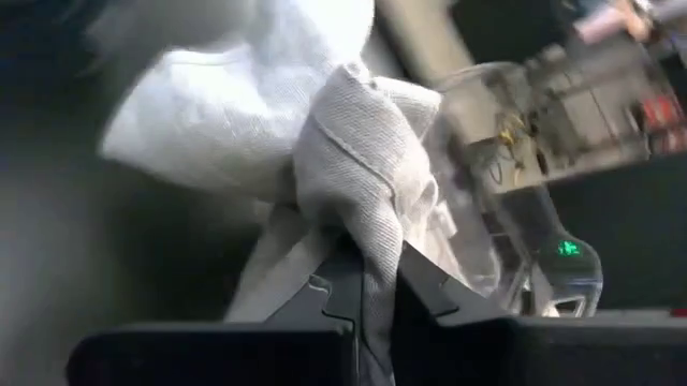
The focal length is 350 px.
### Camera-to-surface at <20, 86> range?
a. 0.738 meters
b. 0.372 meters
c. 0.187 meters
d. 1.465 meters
c

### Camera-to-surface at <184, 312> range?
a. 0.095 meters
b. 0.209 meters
b

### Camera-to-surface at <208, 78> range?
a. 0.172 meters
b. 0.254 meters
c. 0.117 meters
c

